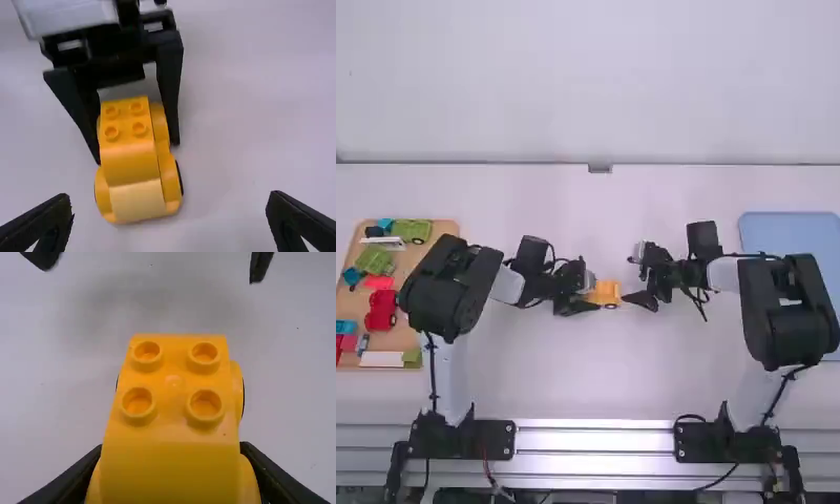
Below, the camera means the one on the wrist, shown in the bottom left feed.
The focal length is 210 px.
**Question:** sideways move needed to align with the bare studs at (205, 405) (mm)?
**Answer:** 11 right

